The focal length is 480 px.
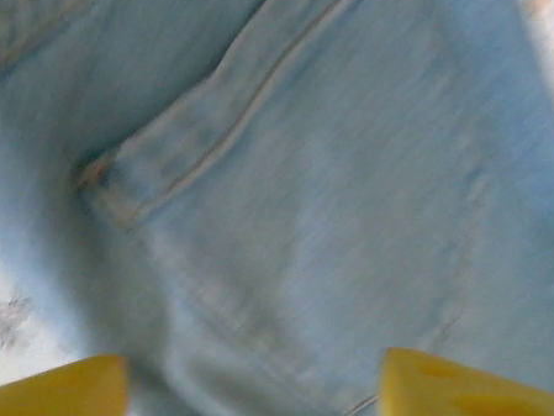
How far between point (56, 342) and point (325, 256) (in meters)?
0.111

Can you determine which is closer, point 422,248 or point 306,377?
point 306,377

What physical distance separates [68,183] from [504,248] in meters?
0.236

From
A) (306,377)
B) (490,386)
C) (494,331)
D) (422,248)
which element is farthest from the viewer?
(494,331)

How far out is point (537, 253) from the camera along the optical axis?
11.56 inches

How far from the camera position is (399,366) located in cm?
8.7

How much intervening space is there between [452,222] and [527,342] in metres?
0.102

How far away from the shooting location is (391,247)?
0.228 m

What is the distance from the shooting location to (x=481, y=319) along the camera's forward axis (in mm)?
274

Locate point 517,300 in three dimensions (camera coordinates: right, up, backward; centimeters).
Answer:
(13.9, -5.4, -28.9)

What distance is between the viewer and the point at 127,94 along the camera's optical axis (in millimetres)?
155

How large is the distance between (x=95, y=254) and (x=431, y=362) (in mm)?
104

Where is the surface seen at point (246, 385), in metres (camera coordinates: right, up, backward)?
(-0.011, -0.064, -0.174)

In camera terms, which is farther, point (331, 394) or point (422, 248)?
point (422, 248)

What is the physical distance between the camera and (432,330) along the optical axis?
9.75 inches

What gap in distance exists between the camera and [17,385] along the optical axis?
75 millimetres

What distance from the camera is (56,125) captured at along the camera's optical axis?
5.62 inches

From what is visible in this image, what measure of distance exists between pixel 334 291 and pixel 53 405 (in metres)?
0.153

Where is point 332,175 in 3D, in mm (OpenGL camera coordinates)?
(21, 13, -189)

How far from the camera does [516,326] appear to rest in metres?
0.290

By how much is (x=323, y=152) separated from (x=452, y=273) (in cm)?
11.5

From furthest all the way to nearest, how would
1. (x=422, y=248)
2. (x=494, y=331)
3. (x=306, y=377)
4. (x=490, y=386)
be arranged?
1. (x=494, y=331)
2. (x=422, y=248)
3. (x=306, y=377)
4. (x=490, y=386)

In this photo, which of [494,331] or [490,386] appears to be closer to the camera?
[490,386]
